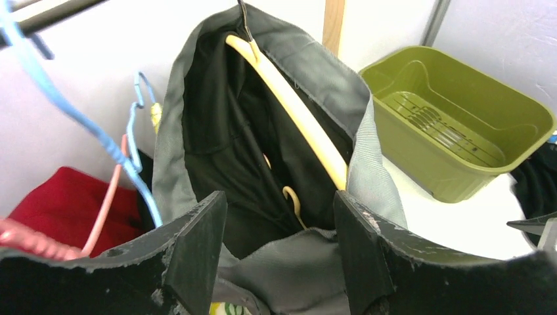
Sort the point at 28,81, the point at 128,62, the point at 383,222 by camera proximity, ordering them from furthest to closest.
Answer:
the point at 128,62 > the point at 28,81 > the point at 383,222

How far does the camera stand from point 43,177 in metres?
0.348

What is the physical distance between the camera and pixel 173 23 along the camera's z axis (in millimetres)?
344

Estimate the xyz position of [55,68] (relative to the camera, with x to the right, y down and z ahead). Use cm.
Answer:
(-23.8, -9.4, 29.3)

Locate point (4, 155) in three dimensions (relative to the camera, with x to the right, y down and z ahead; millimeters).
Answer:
(-306, -3, 308)

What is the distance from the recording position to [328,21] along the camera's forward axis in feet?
1.029

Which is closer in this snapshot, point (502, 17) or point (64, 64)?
point (64, 64)

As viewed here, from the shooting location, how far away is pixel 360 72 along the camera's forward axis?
27.18 inches

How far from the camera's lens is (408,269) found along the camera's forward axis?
61 mm

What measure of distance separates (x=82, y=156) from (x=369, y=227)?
0.403m

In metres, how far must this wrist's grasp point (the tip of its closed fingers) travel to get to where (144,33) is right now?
0.293

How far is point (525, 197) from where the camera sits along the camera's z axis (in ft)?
2.122

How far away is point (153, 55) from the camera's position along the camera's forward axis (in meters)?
0.351

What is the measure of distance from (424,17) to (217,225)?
848 mm

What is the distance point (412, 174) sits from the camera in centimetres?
68.4

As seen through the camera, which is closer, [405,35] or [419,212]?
[419,212]

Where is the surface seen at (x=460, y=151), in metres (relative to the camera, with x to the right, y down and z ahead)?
(0.455, -0.017, 0.724)

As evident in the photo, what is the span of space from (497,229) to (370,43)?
1.644ft

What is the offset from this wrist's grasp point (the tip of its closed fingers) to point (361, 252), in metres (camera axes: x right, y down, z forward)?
(0.028, 0.013, -0.054)

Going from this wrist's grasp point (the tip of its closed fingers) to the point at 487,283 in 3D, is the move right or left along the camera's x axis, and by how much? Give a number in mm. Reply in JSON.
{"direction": "right", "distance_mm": 33}

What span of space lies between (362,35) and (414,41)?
27.5cm

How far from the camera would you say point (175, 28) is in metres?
0.350

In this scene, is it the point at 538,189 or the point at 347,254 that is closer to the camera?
the point at 347,254

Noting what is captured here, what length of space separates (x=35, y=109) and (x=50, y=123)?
0.021 m

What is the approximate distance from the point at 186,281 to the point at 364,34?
654 millimetres

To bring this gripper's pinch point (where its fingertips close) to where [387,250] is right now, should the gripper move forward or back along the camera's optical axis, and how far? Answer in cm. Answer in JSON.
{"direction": "back", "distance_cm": 7.5}

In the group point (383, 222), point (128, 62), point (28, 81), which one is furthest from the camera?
point (128, 62)
